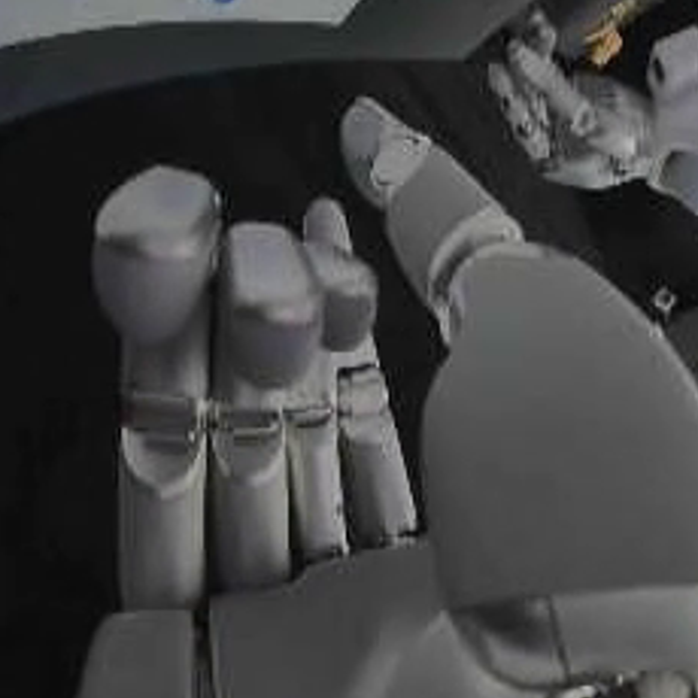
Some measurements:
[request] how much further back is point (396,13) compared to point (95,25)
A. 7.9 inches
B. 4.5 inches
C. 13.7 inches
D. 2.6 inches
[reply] A
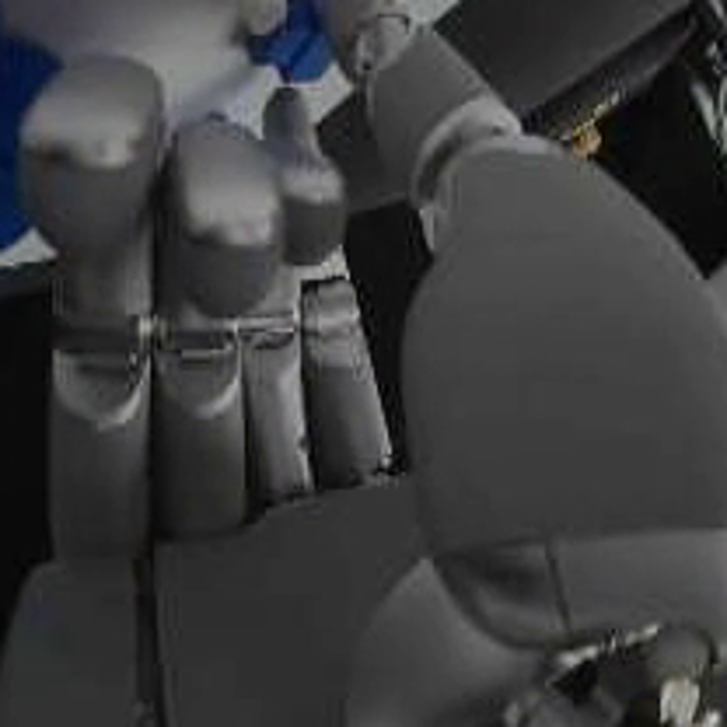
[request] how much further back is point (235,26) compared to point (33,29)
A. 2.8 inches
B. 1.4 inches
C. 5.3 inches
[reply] B
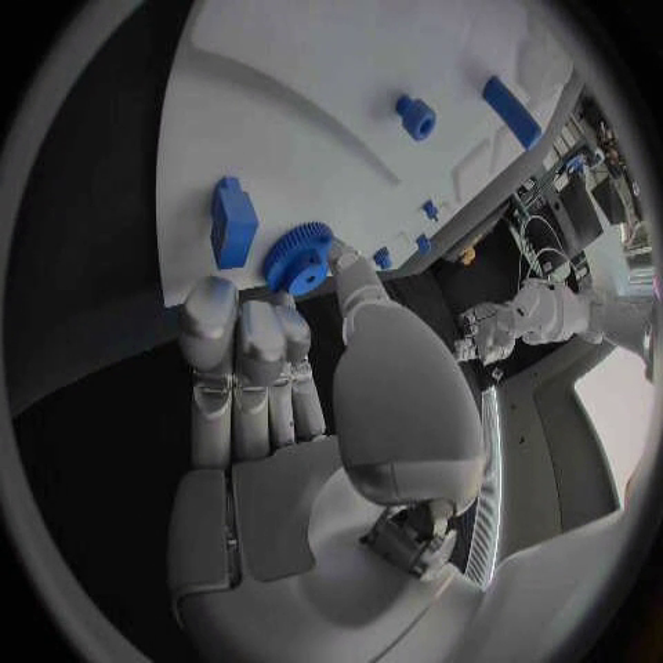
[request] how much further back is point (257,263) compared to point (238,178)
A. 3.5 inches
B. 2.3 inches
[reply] B
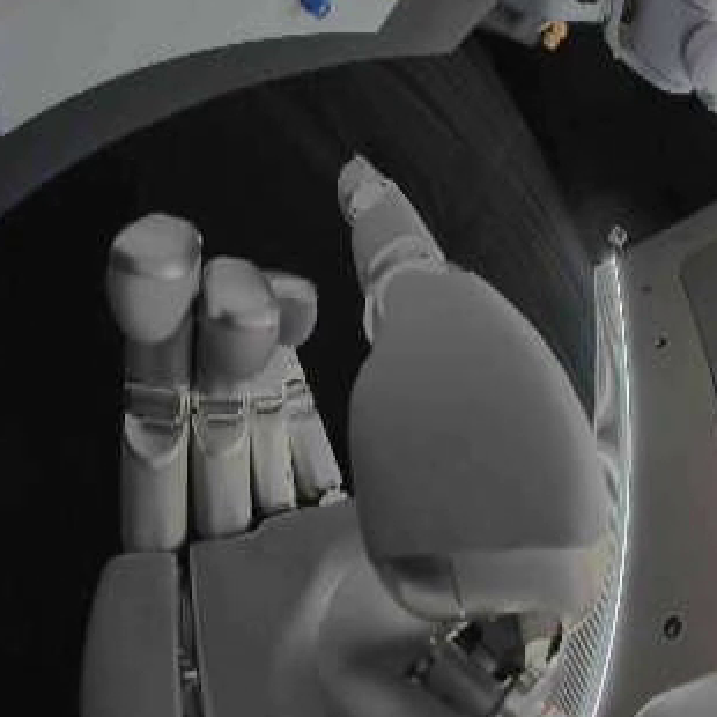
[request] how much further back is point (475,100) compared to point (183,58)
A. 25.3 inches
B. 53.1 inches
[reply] B
